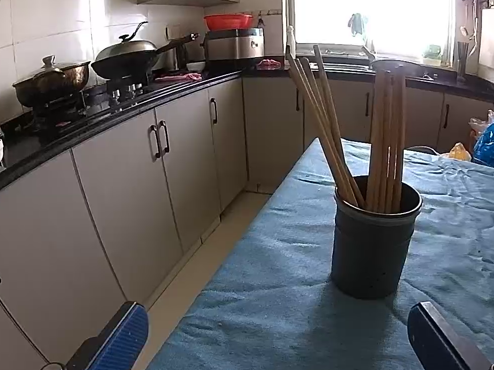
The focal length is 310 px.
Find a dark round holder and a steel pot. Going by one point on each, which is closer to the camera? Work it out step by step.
Dark round holder: pixel (369, 251), depth ≈ 26.1 cm
Steel pot: pixel (51, 81), depth ≈ 70.2 cm
Compare the depths: 26.1 < 70.2
Answer: dark round holder
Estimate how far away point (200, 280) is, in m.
1.308
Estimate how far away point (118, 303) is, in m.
0.968
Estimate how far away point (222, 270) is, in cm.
32.5
